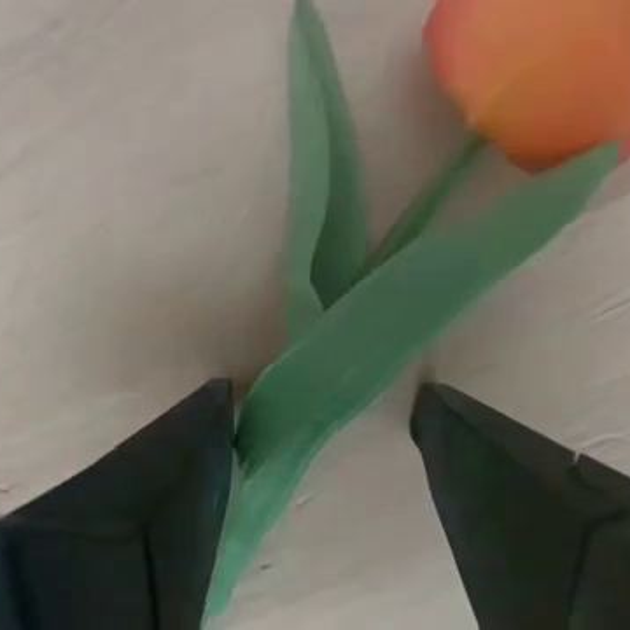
Aiming the tool tip at the orange tulip at (564, 70) without moving forward requires 1.2 inches right and 2.4 inches up.
